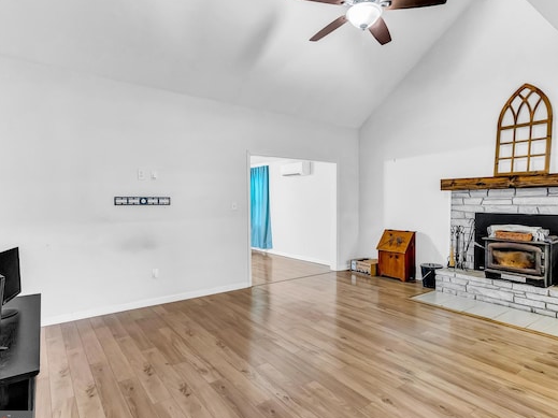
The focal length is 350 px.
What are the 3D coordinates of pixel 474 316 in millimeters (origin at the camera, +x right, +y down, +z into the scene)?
(2124, 1164, 3608)

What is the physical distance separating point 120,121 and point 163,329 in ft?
7.69

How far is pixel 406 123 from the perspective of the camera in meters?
5.40

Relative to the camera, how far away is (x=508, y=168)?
420 cm

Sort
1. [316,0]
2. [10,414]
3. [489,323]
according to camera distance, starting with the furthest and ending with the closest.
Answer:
[489,323] → [316,0] → [10,414]

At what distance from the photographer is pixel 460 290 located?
4.31m

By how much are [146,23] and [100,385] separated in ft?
10.6

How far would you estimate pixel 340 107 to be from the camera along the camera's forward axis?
558 cm

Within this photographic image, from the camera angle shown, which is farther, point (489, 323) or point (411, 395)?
point (489, 323)

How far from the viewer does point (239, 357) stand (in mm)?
2883

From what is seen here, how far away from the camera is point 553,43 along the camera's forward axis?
375cm

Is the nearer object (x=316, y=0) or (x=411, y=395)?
(x=411, y=395)

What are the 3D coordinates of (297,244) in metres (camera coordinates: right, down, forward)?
(0.42, 0.76, 7.45)

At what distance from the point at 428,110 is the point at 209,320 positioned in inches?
167

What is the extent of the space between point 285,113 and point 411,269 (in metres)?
3.11

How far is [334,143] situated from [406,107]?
1.29 meters

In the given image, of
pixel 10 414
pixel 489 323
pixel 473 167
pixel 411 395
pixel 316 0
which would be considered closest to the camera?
pixel 10 414

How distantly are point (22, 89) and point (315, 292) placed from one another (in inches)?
157

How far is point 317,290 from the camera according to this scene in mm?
4863

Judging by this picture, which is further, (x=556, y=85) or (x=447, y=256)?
(x=447, y=256)

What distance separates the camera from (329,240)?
665 centimetres

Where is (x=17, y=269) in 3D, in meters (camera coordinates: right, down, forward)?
(-1.84, 0.43, 2.58)

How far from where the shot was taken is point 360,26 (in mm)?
2846
